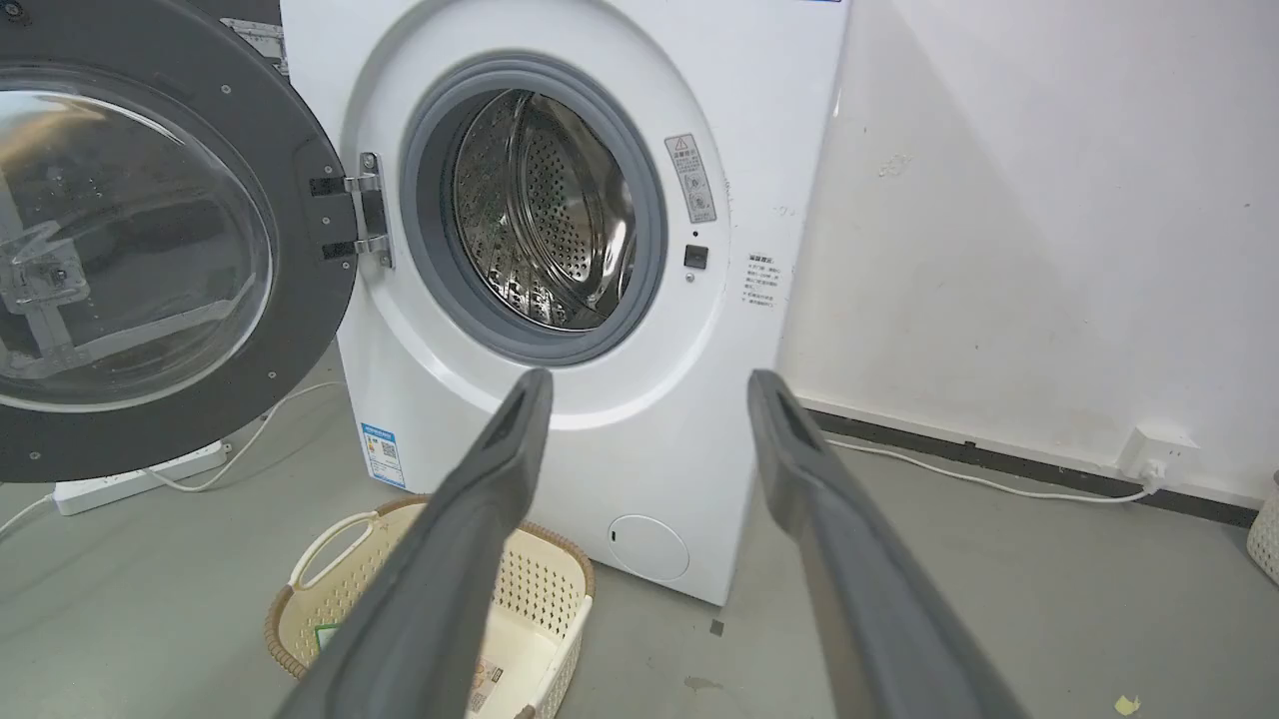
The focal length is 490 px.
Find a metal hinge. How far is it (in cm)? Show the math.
Position in the image: (362, 186)
Endpoints: (359, 159), (373, 255)
Apparent span = √((373 − 359)² + (255 − 159)²) = 97 px
Actual span ≈ 11.5 cm
Depth = focal length × actual span / apparent span = 490 × 11.5 / 97 = 58.1 cm
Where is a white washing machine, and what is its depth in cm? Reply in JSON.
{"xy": [566, 143], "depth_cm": 77.3}
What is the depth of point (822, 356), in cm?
100.9
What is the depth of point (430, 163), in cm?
57.6
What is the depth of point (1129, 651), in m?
0.625
